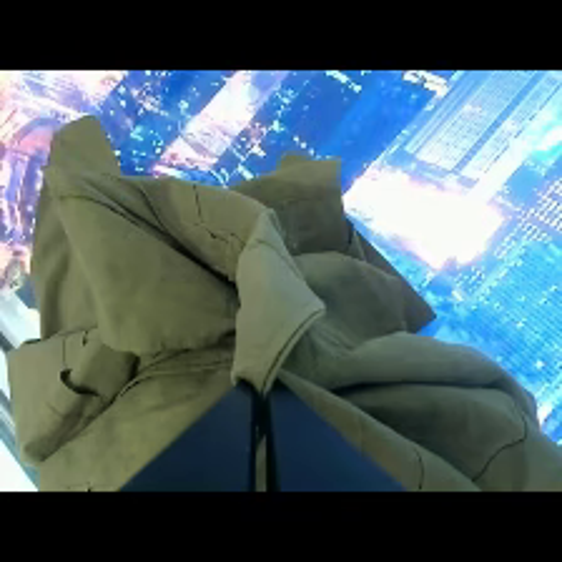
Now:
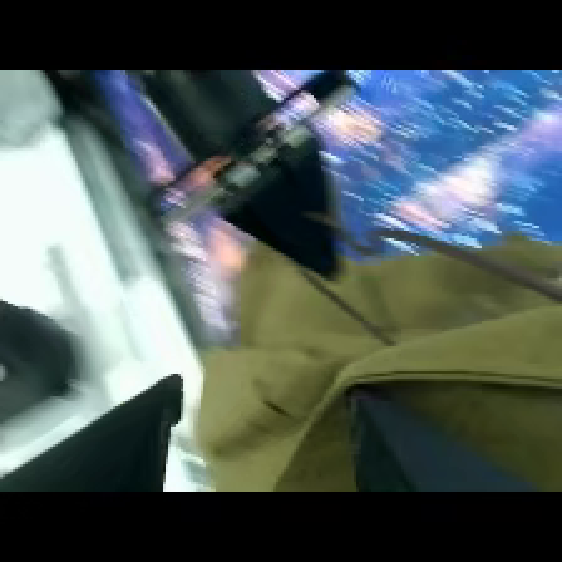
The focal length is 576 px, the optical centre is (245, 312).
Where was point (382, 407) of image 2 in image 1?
on the gripper
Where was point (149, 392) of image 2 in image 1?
on the gripper
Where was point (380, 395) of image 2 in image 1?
on the gripper
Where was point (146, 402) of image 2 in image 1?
on the gripper
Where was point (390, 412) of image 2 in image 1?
on the gripper
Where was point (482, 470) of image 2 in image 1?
on the gripper
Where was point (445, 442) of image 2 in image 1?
on the gripper
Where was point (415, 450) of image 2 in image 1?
on the gripper
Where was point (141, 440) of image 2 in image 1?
on the gripper
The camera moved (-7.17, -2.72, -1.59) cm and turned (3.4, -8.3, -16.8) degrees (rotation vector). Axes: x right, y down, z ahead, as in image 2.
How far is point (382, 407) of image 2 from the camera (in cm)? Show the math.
In image 1: it moves with the camera, so can't triangulate
Depth ≈ 13.8 cm
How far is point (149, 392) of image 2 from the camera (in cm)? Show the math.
In image 1: it moves with the camera, so can't triangulate
Depth ≈ 14.9 cm
